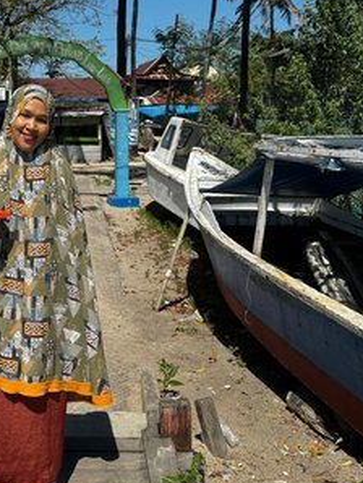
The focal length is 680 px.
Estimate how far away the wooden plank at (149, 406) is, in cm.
379.9
